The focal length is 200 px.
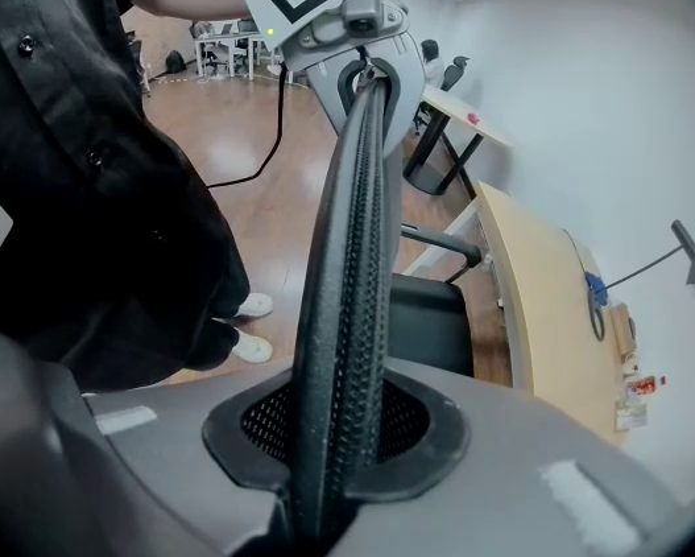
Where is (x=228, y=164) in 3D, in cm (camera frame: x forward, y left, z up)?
(130.2, 96.8, 90.9)

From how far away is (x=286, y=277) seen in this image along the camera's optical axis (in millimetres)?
1093

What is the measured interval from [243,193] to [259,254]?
52.2cm

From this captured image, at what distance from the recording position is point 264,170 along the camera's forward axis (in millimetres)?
1346

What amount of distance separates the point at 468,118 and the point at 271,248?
1576 mm

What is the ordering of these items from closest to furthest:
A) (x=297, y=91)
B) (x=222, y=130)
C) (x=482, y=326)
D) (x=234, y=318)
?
(x=234, y=318) < (x=482, y=326) < (x=222, y=130) < (x=297, y=91)

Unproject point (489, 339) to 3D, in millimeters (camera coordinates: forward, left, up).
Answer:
(1236, -1004, -454)

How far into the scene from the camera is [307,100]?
6.632ft

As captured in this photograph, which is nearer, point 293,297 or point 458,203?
point 293,297

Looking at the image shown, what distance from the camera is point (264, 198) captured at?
1.248 metres

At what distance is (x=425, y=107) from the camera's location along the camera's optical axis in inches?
81.25

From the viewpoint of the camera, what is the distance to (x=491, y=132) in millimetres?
1015

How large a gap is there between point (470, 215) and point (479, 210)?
58 millimetres

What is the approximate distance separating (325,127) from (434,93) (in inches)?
46.58

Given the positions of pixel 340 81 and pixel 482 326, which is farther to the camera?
pixel 482 326

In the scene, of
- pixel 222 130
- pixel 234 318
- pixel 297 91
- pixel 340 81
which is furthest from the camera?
pixel 297 91

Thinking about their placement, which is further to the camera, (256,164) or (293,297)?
(256,164)

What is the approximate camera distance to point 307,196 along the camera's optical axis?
4.395ft

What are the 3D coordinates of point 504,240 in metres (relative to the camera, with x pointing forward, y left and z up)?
(0.441, -0.413, 0.089)

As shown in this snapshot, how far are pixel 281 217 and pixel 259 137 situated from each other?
1.038 m

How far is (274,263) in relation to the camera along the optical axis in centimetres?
110.3

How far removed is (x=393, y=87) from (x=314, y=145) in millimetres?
1880

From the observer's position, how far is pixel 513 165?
4.277ft
